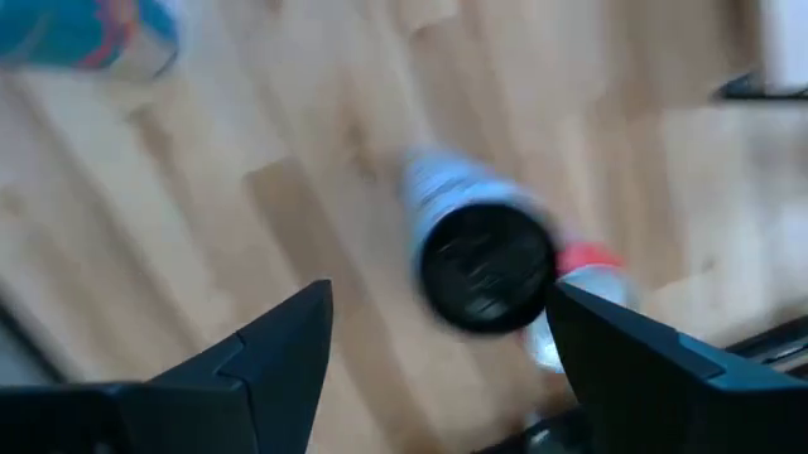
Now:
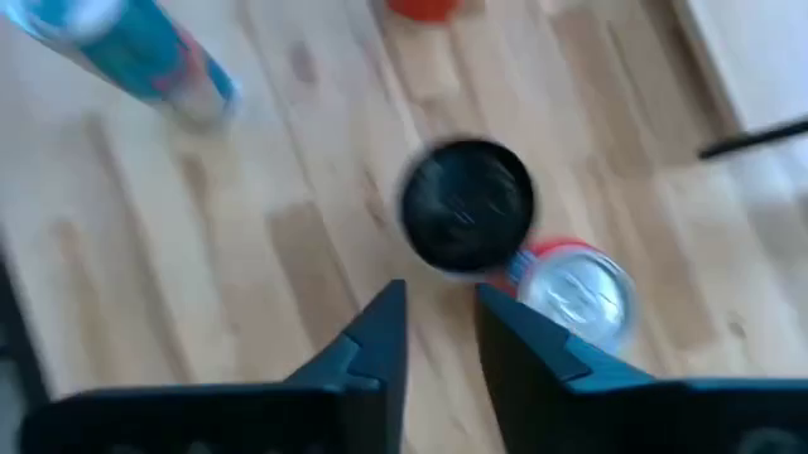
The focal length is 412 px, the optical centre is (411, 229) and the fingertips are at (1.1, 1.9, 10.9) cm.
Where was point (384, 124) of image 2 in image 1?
[370, 61]
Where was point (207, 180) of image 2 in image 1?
[166, 134]
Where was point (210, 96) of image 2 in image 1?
[151, 45]
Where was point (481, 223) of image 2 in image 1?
[504, 284]
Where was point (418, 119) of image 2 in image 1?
[409, 54]
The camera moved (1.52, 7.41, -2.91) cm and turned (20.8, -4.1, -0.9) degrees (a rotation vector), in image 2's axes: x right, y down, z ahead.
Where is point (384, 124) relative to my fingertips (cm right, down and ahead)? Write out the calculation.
Match in image 1: (370, 61)
Lens distortion: small
Without the rotation = (370, 61) rotated by (-20.8, 4.1, 0.9) degrees = (403, 219)
Shift in y = 219 - 124 = 95 px
Pixels from centre = 219 - 229 = -10 px
Depth = (focal length * move down - pixels from centre * move ahead) / shift = (412 * 7.41 - (-10) * (-2.91)) / 95 = (3052.92 - 29.1) / 95 = 3023.82 / 95 = 31.8 cm
Right of the camera = (x - centre x) * depth / focal length = (384 - 411) * 31.8 / 412 = -2.1 cm
Down from the camera = (y - centre y) * depth / focal length = (124 - 229) * 31.8 / 412 = -8.1 cm
Offset = (right, down, depth) - fingertips = (-2.1, -8.1, 31.8) - (1.1, 1.9, 10.9) = (-3.2, -10.0, 20.9) cm
Between the fingers? no
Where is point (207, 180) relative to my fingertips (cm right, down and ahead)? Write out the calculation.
Match in image 1: (166, 134)
Lens distortion: small
Without the rotation = (166, 134) rotated by (-20.8, 4.1, 0.9) degrees = (209, 283)
Shift in y = 283 - 180 = 103 px
Pixels from centre = 283 - 229 = 54 px
Depth = (focal length * move down - pixels from centre * move ahead) / shift = (412 * 7.41 - 54 * (-2.91)) / 103 = (3052.92 - (-157.14)) / 103 = 3210.06 / 103 = 31.2 cm
Right of the camera ≈ -15.6 cm
Down from the camera ≈ -3.7 cm
Offset = (right, down, depth) - fingertips = (-15.6, -3.7, 31.2) - (1.1, 1.9, 10.9) = (-16.7, -5.6, 20.3) cm
Between the fingers? no
